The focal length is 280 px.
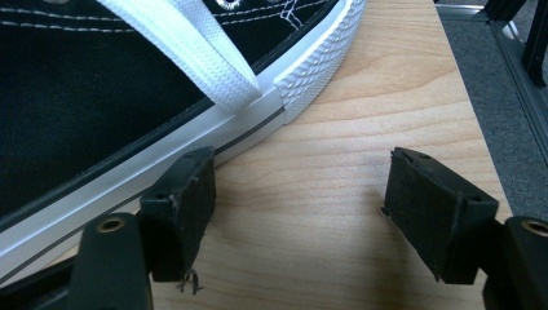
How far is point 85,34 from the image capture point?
74mm

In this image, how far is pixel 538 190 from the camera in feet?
2.363

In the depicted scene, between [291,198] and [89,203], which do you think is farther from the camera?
[291,198]

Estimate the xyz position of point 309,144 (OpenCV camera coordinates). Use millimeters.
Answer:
(15, -4, 118)

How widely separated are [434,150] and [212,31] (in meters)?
0.098

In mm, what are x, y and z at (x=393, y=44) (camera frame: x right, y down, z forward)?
(63, -58, 147)

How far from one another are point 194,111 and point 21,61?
43mm

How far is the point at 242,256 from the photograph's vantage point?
3.83 inches

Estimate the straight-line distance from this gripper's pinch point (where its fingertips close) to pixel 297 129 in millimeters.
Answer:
20

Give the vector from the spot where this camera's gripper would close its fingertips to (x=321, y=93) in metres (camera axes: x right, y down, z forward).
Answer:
(0.013, -0.035, 0.019)

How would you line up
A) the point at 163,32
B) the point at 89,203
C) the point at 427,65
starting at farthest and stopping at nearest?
the point at 427,65 → the point at 89,203 → the point at 163,32

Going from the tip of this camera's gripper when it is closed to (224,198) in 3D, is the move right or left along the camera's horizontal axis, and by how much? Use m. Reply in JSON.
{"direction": "left", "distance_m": 0.028}

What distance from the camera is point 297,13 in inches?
4.01

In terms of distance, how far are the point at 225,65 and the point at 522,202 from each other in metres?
0.913

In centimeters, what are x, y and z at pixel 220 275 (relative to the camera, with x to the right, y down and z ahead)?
(-1.8, 4.1, 9.4)

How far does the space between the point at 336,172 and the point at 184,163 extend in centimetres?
6.0

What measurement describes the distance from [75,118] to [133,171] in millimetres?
21

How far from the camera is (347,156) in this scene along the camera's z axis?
0.115 meters

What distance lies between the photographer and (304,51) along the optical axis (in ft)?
0.336

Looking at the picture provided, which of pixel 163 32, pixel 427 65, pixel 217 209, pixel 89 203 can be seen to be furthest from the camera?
pixel 427 65

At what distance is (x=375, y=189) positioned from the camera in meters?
0.109

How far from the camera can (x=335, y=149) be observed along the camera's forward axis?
0.385ft

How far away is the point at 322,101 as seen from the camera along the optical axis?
0.129 meters

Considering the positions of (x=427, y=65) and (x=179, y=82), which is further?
(x=427, y=65)

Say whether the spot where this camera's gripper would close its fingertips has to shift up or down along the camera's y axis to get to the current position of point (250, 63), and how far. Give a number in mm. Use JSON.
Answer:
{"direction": "up", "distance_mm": 37}

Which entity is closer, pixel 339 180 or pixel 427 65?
pixel 339 180

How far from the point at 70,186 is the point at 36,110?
22 mm
